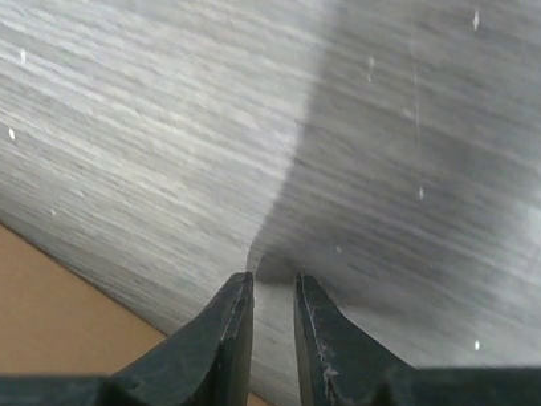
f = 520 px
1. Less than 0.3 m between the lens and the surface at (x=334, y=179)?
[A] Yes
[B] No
[A]
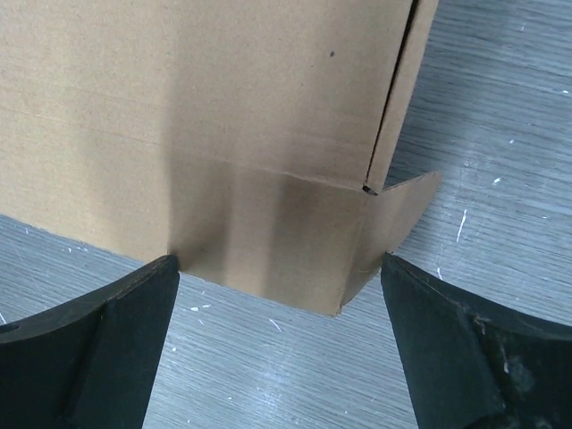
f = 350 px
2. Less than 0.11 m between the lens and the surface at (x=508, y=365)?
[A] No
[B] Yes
[B]
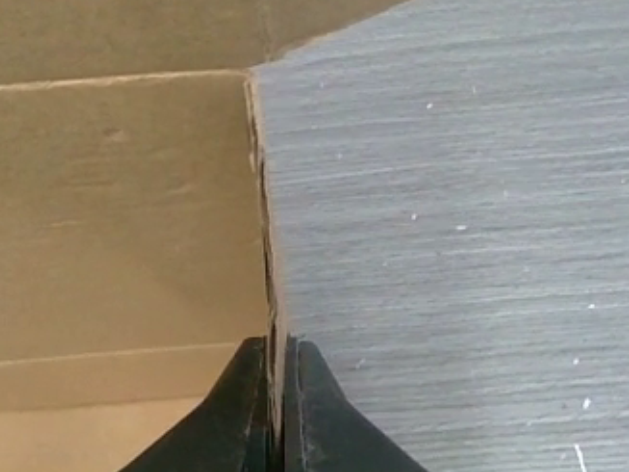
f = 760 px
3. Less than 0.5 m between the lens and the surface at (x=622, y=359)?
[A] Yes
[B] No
[A]
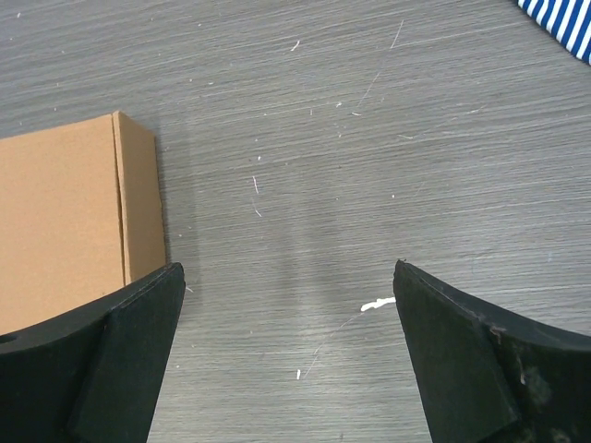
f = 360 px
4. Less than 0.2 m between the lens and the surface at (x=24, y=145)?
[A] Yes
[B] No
[B]
